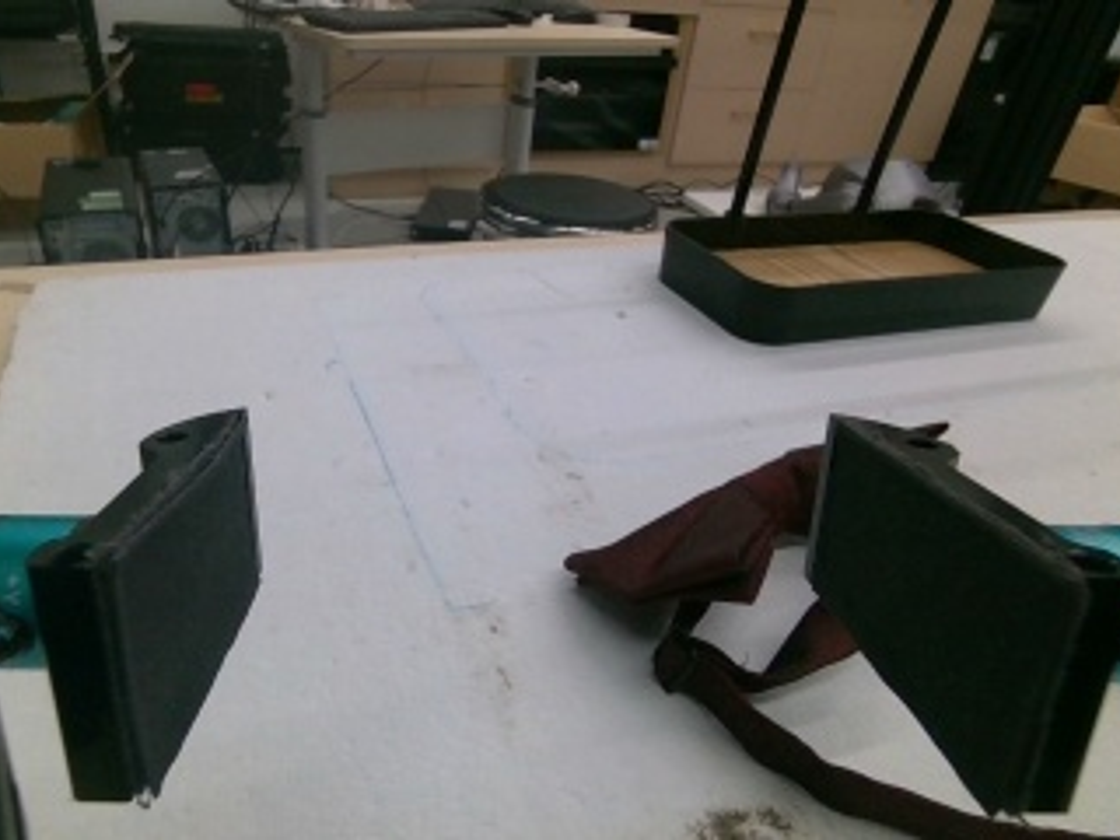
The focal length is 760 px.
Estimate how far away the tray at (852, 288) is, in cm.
39.1
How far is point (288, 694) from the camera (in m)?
0.18
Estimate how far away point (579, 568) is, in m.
0.21
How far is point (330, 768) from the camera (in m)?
0.17
